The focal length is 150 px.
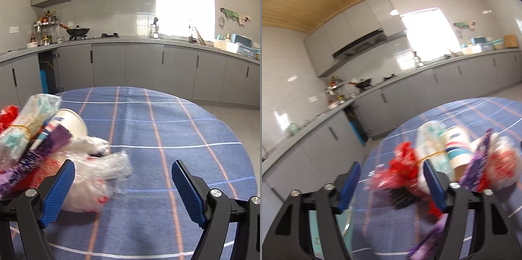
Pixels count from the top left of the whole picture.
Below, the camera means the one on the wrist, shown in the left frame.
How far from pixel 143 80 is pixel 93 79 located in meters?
0.603

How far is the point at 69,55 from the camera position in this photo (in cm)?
159.6

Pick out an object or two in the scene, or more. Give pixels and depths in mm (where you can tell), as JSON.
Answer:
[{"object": "round table", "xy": [172, 133], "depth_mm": 306}, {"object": "paper cup", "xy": [72, 121], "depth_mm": 224}, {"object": "yellow rubber band", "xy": [26, 129]}, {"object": "grey kitchen counter", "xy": [122, 41], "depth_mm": 1512}, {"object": "purple wrapper", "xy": [32, 160], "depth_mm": 143}]

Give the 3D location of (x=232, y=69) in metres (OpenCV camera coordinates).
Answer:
(1.384, -0.786, 1.636)

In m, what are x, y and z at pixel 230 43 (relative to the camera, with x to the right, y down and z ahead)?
(1.371, -1.133, 1.517)

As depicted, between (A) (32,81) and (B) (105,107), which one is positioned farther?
(A) (32,81)

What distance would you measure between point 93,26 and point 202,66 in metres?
1.616

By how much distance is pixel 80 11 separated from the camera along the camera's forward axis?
1718mm

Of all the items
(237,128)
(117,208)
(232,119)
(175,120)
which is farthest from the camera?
(232,119)

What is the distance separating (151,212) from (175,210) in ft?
0.095

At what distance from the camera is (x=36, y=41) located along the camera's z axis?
1.666 m

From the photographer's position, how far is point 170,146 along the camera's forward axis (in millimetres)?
269

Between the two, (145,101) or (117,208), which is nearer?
(117,208)

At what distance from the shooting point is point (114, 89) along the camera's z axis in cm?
50.4

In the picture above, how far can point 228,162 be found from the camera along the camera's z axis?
223 mm

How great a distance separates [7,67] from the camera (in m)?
0.814

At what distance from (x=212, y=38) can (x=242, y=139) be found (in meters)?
1.663

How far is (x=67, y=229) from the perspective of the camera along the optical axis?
137 mm
